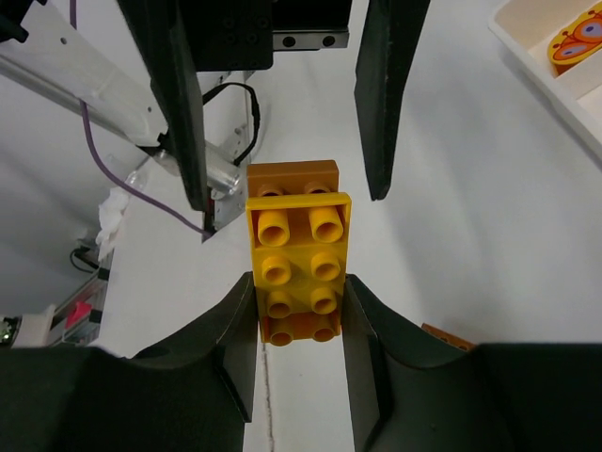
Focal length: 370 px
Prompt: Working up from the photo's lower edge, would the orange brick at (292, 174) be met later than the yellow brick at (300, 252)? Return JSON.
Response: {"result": "yes"}

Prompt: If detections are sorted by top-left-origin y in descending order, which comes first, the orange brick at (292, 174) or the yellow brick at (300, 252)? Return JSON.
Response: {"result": "the yellow brick"}

